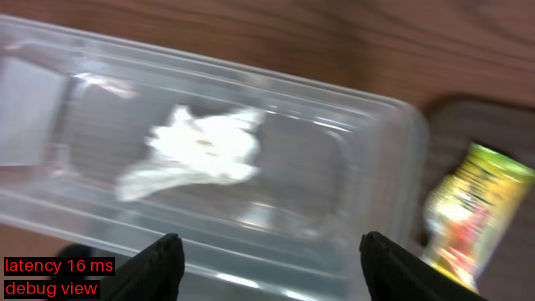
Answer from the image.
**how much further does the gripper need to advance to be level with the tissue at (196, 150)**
Around 169 millimetres forward.

